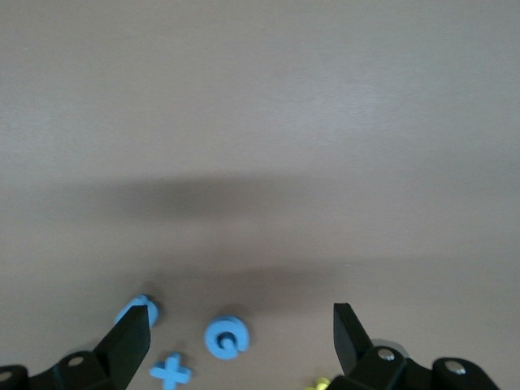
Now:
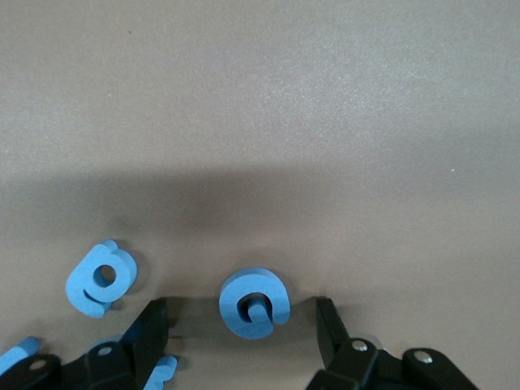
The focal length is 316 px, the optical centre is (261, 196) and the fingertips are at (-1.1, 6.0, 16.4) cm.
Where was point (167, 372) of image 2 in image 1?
[182, 377]
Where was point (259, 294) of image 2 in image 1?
[229, 332]
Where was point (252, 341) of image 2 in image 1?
[227, 360]
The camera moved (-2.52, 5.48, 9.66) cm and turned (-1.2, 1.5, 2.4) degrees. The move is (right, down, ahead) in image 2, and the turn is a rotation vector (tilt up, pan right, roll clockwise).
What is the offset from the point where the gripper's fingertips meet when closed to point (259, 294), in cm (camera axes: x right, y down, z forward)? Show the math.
Match in image 1: (229, 332)
Lens distortion: small
Without the rotation = (229, 332) rotated by (1.2, -1.5, -2.4) degrees = (226, 326)
Disparity in x = 226 - 259 = -33 px
Pixels from centre = 226 - 261 = -35 px
Depth = (focal length · move right - pixels from centre · move ahead) / disparity = (316 · (-2.52) - (-35) · 9.66) / (-33) = (-796.32 - (-338.1)) / (-33) = -458.22 / (-33) = 13.9 cm
Right of the camera = (x - centre x) · depth / focal length = (259 - 261) · 13.9 / 316 = -0.1 cm
Down from the camera = (y - centre y) · depth / focal length = (294 - 196) · 13.9 / 316 = 4.3 cm
Offset = (right, down, depth) - fingertips = (-0.1, 4.3, 13.9) - (-1.1, 6.0, 16.4) = (1.0, -1.7, -2.5) cm
Would the fingertips close on that exact spot? no
